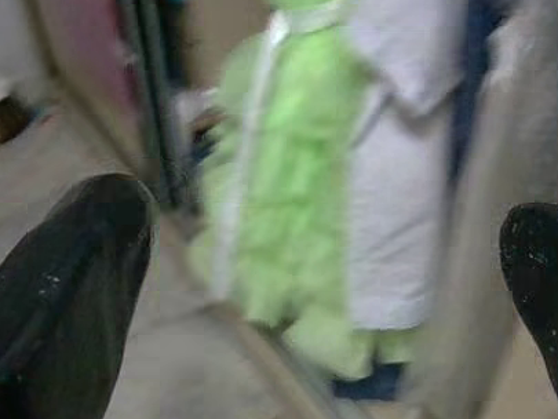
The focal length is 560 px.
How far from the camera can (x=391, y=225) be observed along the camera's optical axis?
22.84 inches

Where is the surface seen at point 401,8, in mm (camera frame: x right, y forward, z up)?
(98, 438, 161)

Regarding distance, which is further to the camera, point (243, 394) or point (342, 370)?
point (243, 394)

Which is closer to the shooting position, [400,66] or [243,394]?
[400,66]

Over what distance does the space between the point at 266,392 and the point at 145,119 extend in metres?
0.55

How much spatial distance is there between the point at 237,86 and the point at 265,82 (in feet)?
0.20

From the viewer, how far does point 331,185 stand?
0.64 m

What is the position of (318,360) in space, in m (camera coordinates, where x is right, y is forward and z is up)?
(0.052, 0.750, -0.199)

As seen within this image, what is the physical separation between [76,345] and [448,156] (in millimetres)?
494

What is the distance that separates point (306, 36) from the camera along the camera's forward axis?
66.3 cm

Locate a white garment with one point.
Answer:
(403,126)

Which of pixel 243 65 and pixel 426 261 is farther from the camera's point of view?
pixel 243 65

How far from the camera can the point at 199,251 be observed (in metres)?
0.93

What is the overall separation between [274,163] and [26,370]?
681 mm

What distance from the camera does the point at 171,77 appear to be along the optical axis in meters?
1.05

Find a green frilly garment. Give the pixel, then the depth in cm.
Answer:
[299, 196], 74.0 cm

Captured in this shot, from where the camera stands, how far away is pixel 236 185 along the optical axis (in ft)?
2.61

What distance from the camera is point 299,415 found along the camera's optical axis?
3.097 ft

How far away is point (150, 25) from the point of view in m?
0.98
